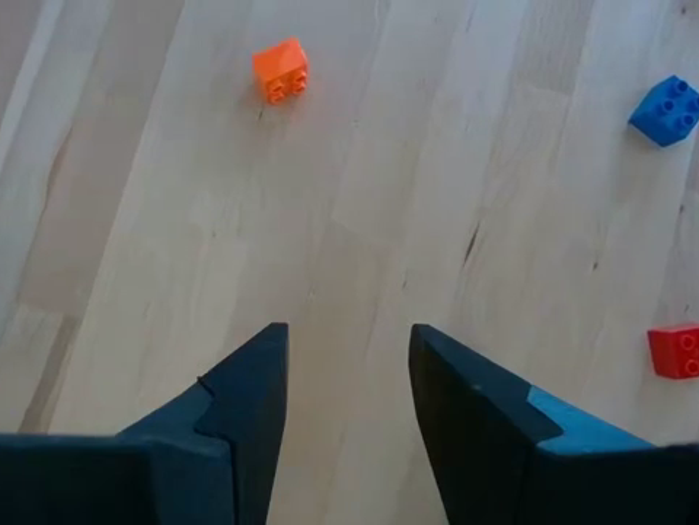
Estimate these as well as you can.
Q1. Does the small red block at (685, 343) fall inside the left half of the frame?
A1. no

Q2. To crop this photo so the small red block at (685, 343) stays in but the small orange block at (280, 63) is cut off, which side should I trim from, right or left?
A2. left

